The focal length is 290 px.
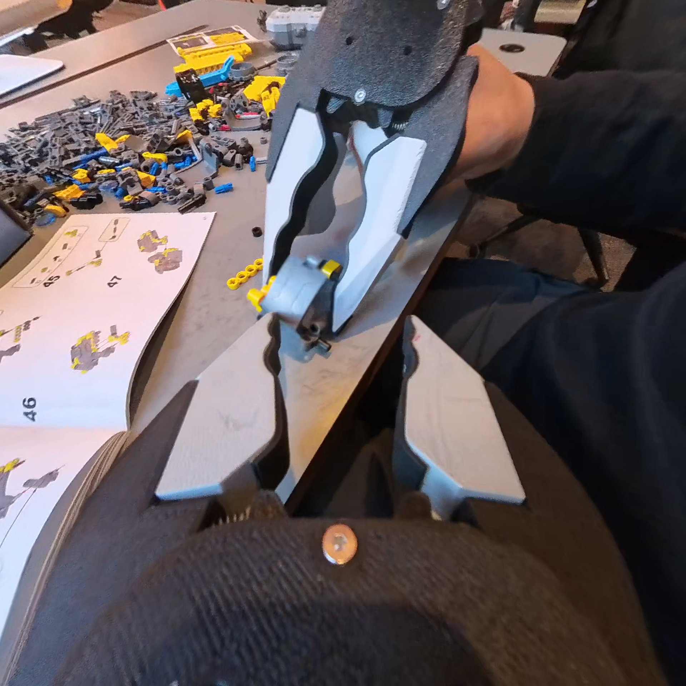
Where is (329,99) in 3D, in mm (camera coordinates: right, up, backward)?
(-7, 130, -153)

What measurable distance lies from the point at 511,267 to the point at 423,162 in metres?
0.242

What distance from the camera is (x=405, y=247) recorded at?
8.45 inches

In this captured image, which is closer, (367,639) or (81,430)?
(367,639)

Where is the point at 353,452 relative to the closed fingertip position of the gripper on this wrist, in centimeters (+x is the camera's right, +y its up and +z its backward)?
(0.6, -7.9, -1.7)

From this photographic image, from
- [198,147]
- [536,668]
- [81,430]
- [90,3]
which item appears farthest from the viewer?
[90,3]

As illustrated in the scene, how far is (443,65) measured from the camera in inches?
4.70

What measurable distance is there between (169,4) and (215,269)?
8.378 ft

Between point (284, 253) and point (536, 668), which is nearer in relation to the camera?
point (536, 668)

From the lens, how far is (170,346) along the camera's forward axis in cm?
17.7

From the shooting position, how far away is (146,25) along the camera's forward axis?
0.545 m

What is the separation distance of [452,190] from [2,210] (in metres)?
0.351

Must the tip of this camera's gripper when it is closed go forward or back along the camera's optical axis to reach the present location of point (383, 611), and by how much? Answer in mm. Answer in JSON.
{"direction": "back", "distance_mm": 110}

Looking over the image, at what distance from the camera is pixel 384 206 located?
140 millimetres

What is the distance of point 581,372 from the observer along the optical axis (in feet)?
0.473

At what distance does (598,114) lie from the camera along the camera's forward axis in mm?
184

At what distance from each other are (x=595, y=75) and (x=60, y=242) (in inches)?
15.73

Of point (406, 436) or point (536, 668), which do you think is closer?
point (536, 668)

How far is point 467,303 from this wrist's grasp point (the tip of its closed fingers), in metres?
0.194

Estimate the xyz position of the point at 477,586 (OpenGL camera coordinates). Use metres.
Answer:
(0.021, -0.038, -0.045)

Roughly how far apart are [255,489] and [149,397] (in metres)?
0.126

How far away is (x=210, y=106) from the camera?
1.099 ft

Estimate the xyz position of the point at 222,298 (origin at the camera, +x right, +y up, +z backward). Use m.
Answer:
(-0.082, 0.030, -0.195)

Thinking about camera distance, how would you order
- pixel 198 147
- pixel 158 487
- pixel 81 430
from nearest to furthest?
pixel 158 487, pixel 81 430, pixel 198 147

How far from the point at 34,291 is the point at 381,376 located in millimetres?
242

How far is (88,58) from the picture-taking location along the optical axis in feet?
1.506

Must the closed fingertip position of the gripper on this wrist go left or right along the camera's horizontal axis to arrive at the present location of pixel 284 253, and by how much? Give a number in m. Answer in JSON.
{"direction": "left", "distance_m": 0.036}
